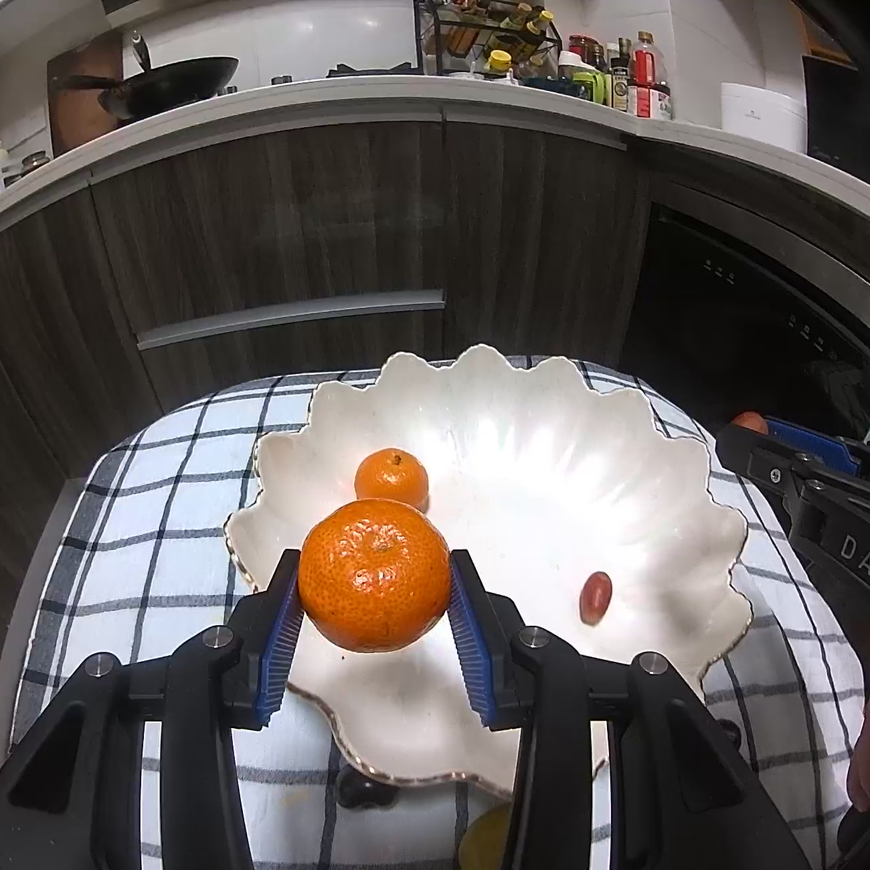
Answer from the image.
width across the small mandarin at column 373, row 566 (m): 0.04
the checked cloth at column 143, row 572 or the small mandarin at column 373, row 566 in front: small mandarin
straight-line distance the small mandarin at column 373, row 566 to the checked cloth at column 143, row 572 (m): 0.22
